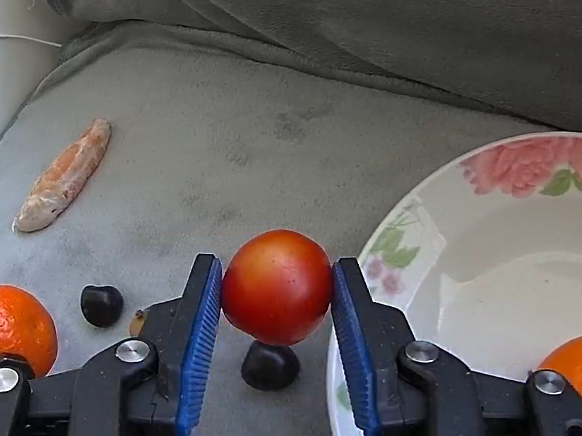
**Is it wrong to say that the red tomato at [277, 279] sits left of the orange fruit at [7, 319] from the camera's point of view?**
yes

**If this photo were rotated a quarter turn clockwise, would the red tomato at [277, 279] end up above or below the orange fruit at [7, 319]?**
below

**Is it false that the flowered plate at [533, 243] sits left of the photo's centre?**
yes

